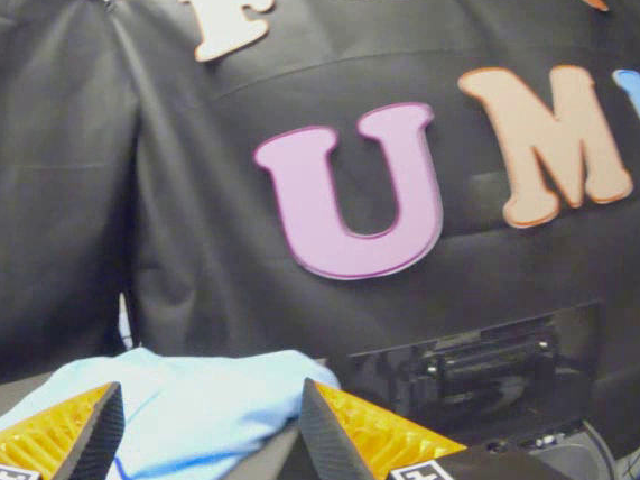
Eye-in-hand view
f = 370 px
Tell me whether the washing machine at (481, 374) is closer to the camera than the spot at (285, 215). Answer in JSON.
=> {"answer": true}
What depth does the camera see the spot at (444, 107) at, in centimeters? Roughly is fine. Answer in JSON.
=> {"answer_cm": 56}
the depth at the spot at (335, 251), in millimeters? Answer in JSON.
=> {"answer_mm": 609}
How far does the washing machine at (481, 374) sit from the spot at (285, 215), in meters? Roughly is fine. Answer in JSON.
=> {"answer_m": 0.42}
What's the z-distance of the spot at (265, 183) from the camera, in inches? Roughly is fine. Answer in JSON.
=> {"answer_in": 25}
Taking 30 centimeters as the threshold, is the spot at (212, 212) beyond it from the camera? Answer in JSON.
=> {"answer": true}
